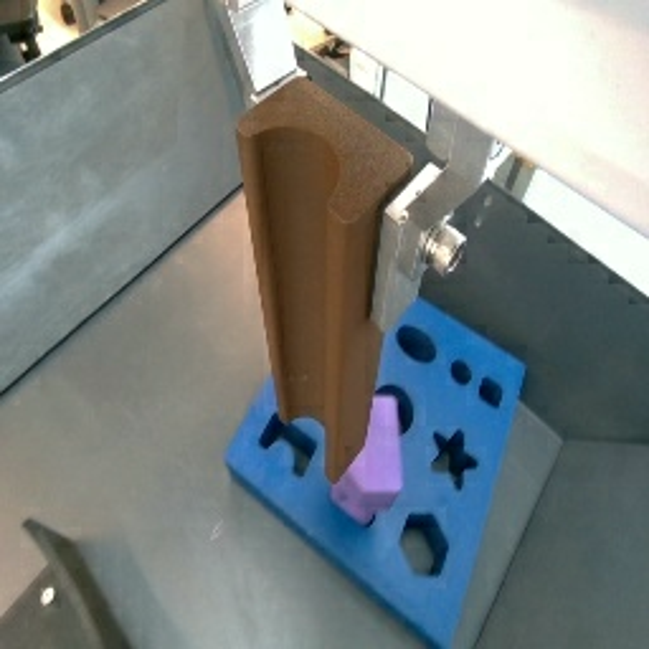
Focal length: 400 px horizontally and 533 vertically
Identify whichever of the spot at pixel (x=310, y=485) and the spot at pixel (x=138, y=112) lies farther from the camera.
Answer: spot at pixel (x=138, y=112)
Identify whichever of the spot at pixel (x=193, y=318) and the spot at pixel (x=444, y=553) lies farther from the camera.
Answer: spot at pixel (x=193, y=318)
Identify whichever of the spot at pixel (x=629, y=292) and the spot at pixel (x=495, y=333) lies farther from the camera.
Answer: spot at pixel (x=495, y=333)
